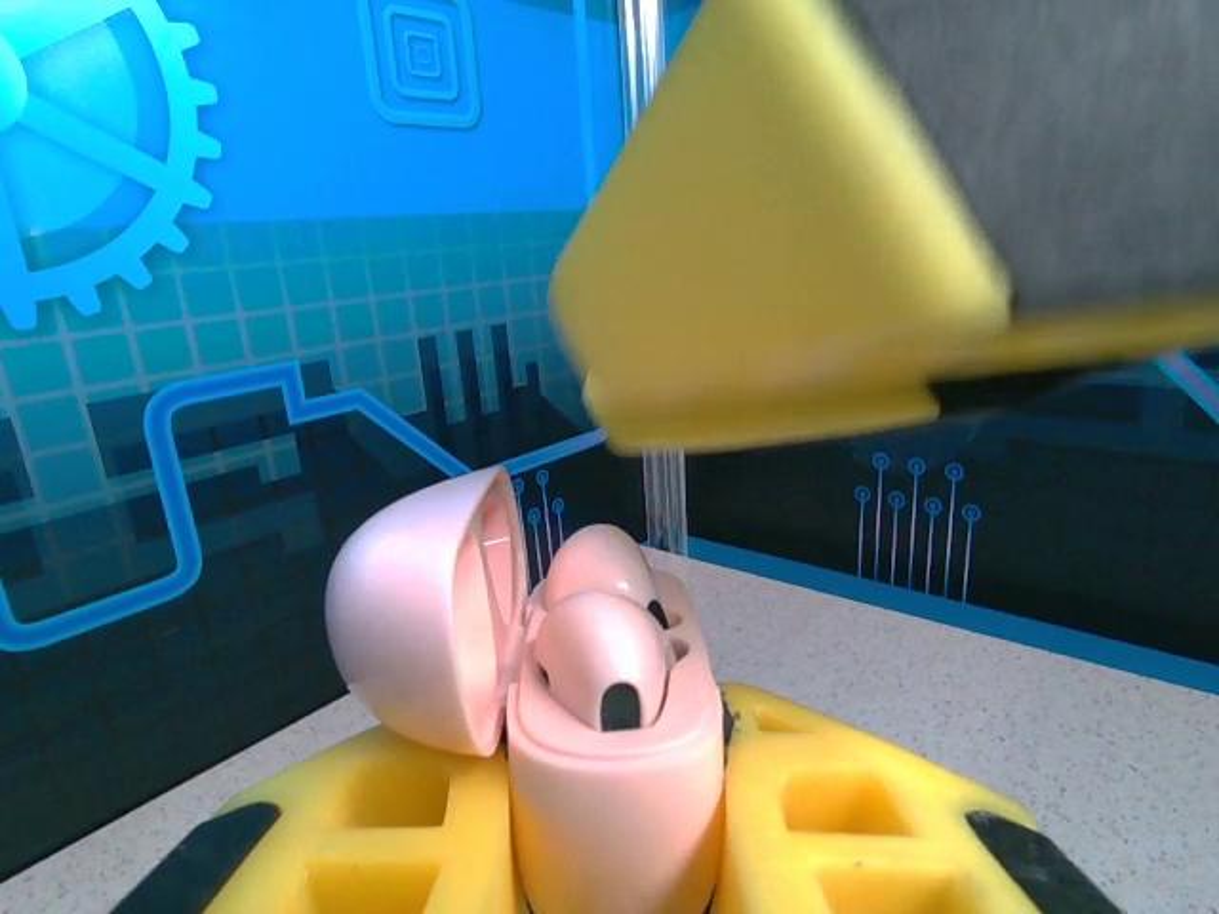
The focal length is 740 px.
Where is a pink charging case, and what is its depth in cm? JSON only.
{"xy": [433, 614], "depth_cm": 6.4}
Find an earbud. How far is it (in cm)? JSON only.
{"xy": [599, 648], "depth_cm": 6.7}
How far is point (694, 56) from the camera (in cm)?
5.7
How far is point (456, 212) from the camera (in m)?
0.685
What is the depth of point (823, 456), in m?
0.812
